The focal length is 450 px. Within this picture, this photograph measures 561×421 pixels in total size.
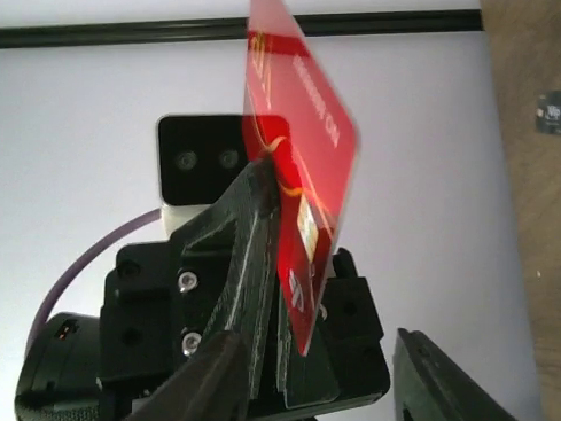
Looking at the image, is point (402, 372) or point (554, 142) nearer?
point (402, 372)

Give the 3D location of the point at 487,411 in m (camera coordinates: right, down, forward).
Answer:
(0.028, 0.028, 0.060)

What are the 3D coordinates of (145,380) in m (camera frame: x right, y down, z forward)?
(-0.046, 0.058, 0.157)

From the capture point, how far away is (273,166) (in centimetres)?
10.6

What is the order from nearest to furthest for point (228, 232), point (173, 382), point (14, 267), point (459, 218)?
point (173, 382) < point (228, 232) < point (459, 218) < point (14, 267)

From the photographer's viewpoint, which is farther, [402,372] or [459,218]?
[459,218]

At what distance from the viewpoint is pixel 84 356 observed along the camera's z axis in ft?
0.728

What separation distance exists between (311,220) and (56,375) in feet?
0.615

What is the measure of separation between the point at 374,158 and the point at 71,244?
0.532m

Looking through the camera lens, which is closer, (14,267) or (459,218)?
(459,218)

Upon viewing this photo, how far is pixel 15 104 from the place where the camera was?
2.767 ft

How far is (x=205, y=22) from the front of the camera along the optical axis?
2.728 ft

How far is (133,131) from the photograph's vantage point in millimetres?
815

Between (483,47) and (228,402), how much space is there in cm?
88.2

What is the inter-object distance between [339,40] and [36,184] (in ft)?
1.970

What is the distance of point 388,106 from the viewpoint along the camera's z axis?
788 millimetres

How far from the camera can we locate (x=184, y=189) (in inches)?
7.74

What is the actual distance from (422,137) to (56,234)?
64.8 centimetres

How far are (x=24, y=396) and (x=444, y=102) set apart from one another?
75.3 centimetres

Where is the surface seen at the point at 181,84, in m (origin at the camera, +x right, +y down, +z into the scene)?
(-0.180, -0.233, 0.831)

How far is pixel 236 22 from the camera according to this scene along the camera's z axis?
0.828m

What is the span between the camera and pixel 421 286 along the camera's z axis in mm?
705

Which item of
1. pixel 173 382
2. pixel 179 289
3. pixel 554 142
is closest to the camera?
pixel 173 382
